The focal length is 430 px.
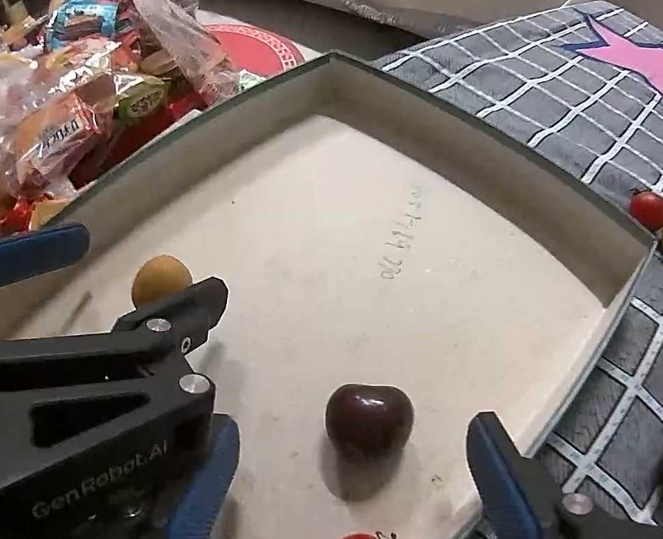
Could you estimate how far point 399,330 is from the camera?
0.165 meters

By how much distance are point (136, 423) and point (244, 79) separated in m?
0.691

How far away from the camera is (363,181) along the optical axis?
0.700 feet

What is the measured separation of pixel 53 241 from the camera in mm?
153

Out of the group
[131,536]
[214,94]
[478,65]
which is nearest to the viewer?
[131,536]

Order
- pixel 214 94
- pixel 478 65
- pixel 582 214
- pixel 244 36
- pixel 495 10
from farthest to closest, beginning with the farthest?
1. pixel 495 10
2. pixel 244 36
3. pixel 214 94
4. pixel 478 65
5. pixel 582 214

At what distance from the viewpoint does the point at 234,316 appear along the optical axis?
17.3 centimetres

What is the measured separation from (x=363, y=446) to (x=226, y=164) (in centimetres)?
17.1

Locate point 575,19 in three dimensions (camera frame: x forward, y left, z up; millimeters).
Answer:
(362, -268, 294)

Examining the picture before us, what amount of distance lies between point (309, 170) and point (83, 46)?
22.27 inches

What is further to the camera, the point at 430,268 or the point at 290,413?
the point at 430,268

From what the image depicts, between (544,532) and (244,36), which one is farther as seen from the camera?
(244,36)

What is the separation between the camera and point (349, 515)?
0.126m

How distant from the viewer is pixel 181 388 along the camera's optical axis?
85mm

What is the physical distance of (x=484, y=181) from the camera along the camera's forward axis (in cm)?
20.3

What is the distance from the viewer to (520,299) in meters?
0.169

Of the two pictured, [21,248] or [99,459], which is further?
[21,248]

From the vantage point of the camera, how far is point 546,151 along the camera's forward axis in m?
0.225

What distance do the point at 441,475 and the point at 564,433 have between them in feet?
0.174

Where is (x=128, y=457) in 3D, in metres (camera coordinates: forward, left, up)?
(0.071, 0.041, -0.036)

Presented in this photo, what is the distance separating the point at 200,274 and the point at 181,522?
0.431ft

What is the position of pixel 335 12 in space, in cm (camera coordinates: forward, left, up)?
(149.6, -0.5, 104.8)

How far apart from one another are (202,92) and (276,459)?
584 millimetres
